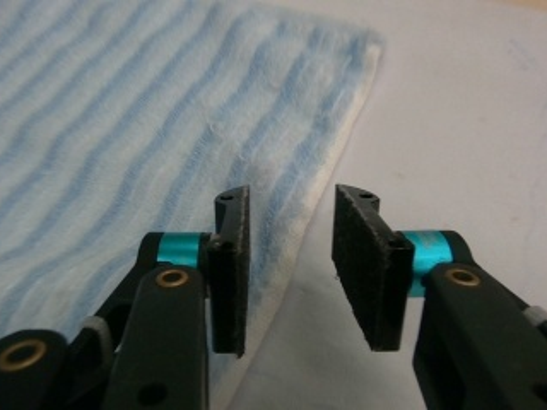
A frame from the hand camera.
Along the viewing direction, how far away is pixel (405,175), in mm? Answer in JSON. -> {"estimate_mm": 138}
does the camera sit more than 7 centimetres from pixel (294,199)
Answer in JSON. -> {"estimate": true}
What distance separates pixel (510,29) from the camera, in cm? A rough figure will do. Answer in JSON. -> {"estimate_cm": 18}
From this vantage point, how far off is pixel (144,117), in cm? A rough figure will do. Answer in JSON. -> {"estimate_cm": 16}
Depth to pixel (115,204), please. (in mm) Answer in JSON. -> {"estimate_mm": 134}
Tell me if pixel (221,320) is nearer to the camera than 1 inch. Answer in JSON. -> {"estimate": false}
